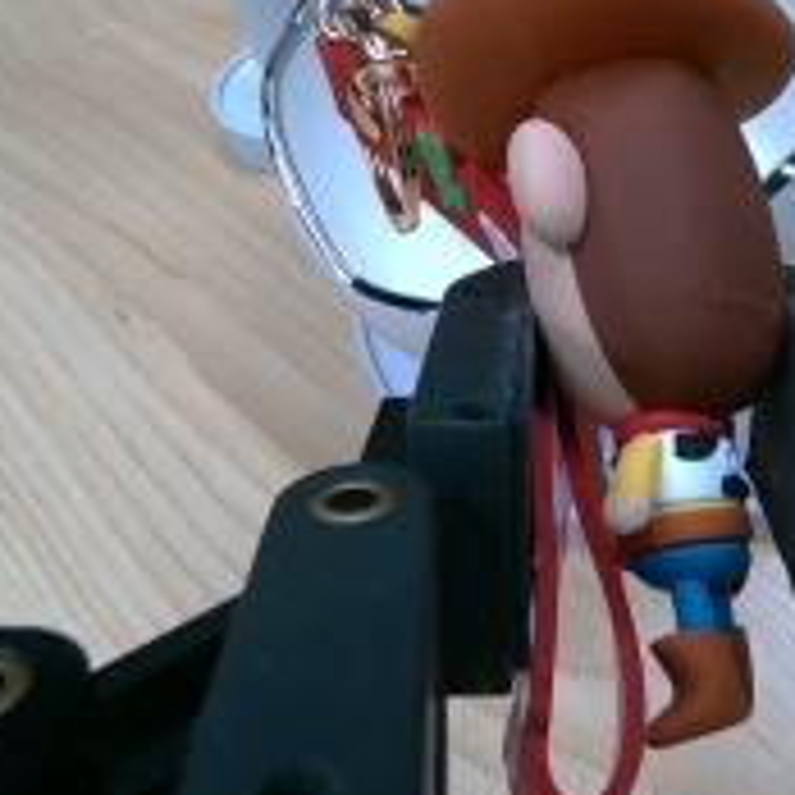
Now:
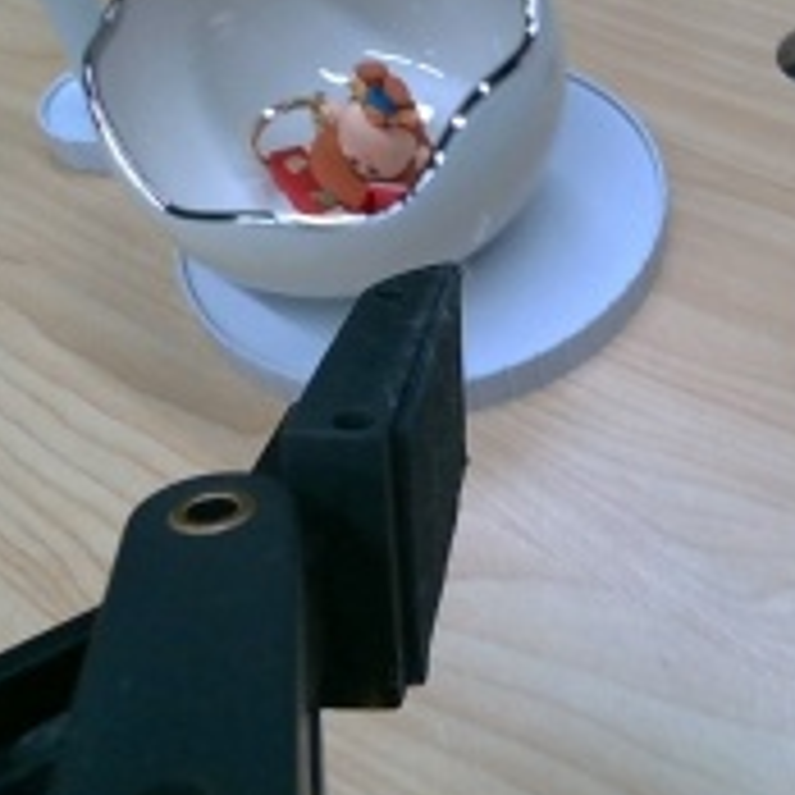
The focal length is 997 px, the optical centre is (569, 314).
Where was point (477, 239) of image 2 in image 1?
hidden
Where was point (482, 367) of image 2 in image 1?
hidden
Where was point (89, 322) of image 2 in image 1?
[249, 363]
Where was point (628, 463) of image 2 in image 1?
out of view
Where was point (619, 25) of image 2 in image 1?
out of view
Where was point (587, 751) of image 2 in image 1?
out of view
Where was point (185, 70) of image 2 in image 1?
hidden
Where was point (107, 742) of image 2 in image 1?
on the gripper
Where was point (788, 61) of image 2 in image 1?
out of view
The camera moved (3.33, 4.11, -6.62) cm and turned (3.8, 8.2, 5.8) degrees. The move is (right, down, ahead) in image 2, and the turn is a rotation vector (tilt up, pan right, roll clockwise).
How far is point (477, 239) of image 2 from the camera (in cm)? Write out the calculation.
Same point in image 1: hidden, so can't triangulate
Depth by eye ~ 28.7 cm
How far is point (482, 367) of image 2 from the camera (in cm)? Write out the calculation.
Same point in image 1: hidden, so can't triangulate
Depth by eye ~ 29.3 cm
